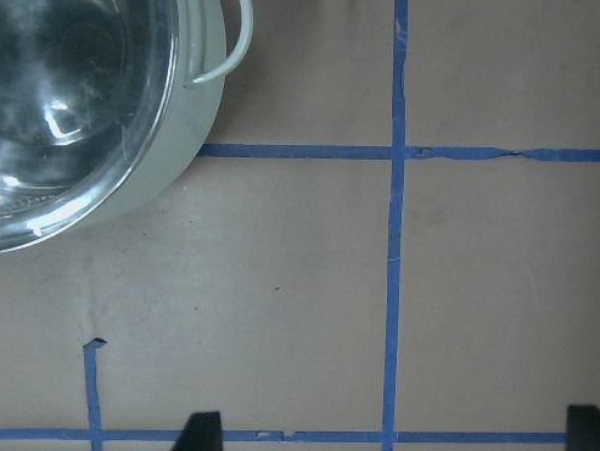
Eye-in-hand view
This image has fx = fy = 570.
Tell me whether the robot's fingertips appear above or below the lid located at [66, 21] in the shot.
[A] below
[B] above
A
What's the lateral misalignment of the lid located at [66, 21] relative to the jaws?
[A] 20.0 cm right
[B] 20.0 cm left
B
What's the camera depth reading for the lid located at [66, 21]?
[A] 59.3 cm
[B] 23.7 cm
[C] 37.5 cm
C
